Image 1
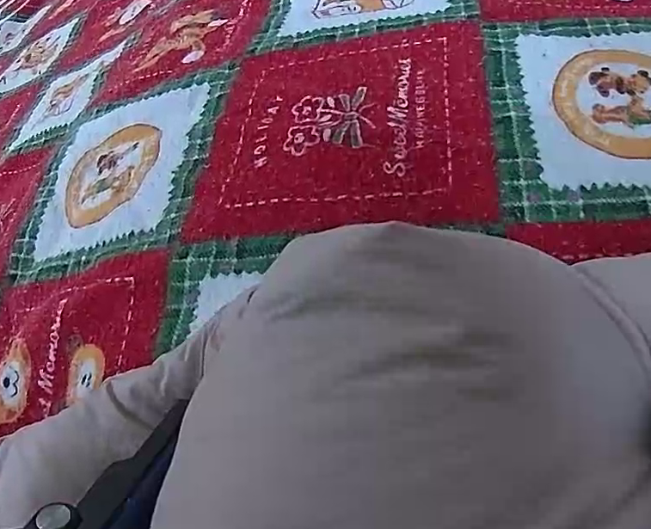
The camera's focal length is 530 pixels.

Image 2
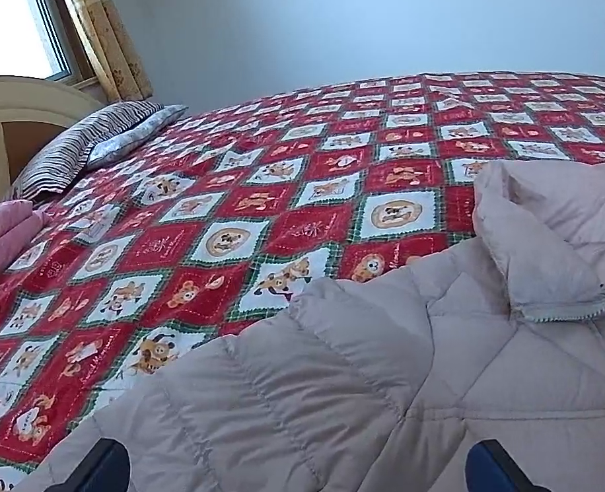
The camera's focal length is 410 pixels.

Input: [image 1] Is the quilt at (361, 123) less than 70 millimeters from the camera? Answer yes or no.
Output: no
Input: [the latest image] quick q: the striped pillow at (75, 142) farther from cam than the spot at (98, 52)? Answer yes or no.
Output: no
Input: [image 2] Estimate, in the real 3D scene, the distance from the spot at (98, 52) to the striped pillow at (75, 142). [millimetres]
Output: 714
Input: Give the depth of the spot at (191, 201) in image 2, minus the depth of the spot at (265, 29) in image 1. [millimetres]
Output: 365
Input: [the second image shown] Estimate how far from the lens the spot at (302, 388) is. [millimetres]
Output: 196
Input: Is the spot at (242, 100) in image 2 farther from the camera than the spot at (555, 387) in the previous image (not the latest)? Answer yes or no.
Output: yes
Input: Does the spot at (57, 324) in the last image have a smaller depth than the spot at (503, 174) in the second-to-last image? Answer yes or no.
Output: no
